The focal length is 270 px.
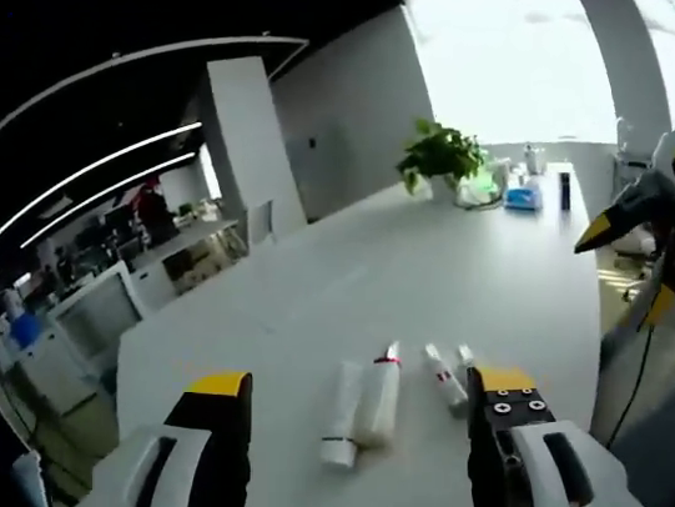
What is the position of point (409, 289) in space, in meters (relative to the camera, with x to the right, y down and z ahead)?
(0.154, 0.076, 0.549)

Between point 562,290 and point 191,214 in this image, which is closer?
point 562,290

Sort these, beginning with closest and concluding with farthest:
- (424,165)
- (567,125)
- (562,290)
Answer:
(562,290), (424,165), (567,125)

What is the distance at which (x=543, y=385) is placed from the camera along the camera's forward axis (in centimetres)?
23.3

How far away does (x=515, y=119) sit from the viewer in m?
1.693

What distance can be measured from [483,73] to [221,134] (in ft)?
8.638

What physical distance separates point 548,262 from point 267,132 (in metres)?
2.945

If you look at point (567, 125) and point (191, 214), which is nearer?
point (567, 125)

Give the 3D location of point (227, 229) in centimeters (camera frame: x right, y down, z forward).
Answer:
(-106.4, -23.2, 240.4)

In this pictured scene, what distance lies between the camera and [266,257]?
3.339ft

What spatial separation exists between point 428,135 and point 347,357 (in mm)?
955

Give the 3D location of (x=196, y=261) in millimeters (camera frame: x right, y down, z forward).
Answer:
(-2394, 138, 4041)

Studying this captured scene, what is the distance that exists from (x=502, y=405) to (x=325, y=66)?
11.564 feet

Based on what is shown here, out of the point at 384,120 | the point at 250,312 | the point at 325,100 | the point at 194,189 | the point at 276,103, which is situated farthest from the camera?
the point at 194,189

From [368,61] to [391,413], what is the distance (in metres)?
3.072

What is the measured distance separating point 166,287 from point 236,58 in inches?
101.63

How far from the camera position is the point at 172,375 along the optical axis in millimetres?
467

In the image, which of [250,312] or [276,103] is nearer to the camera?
[250,312]

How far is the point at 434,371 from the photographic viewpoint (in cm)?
30.5

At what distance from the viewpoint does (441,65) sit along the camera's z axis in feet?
6.253

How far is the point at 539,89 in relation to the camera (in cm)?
139.2

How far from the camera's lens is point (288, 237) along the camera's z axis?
3.880 ft

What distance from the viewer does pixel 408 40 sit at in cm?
192.4
